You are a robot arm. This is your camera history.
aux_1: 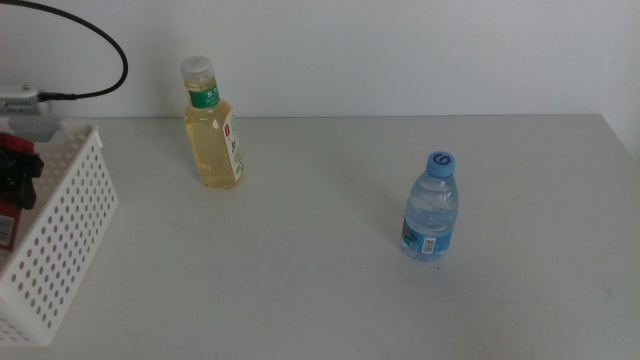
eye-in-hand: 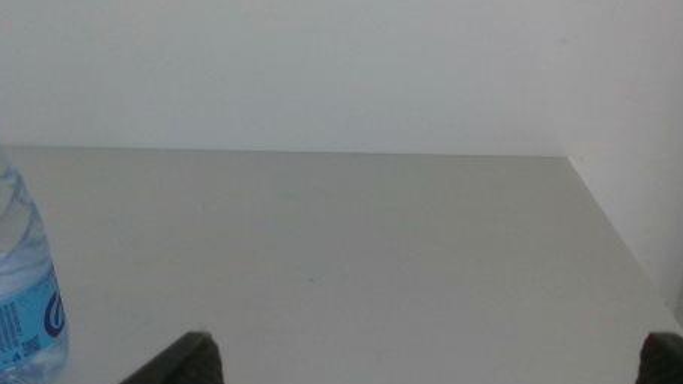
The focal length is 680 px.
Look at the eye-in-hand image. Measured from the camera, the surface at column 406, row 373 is 36.7 centimetres away.
